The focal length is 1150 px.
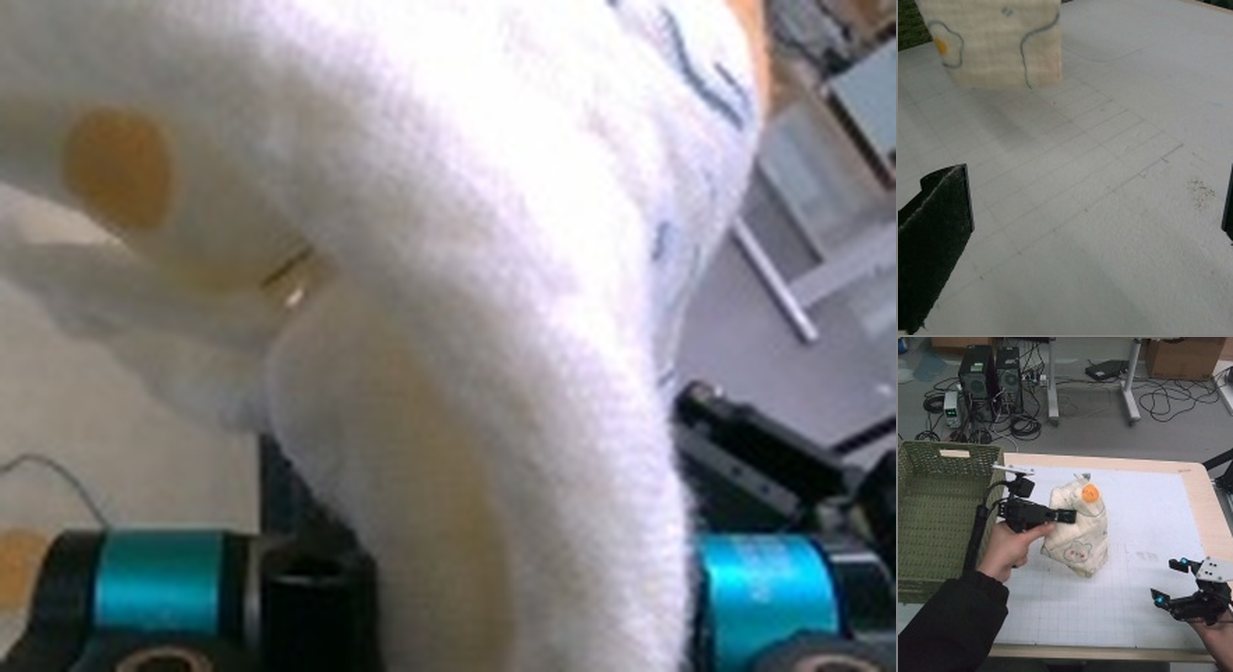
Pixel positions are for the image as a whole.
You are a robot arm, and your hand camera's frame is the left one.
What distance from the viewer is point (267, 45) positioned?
7.5cm

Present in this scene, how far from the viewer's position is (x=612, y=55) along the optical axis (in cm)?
9.3

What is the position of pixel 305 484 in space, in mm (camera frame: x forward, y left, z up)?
(90, 12, -12)

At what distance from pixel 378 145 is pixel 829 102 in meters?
4.44

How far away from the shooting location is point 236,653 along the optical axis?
0.239 ft

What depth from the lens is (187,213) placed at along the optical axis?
9.1 cm

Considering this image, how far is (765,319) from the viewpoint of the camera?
3.33 meters

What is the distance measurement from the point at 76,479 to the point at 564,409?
6.9 cm

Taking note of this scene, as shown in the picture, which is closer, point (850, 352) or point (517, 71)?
point (517, 71)

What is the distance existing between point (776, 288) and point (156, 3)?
11.564ft

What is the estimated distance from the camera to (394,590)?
3.31 inches

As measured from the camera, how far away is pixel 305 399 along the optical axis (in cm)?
8.6

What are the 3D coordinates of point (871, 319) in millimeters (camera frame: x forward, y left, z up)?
(3933, -1367, 42)

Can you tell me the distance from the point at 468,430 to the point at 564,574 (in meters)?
0.01

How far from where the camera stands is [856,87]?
13.750 ft

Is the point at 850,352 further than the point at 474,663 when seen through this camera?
Yes

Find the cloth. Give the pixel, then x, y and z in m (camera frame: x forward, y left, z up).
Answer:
[315, 124], at (0.074, 0.009, 0.013)
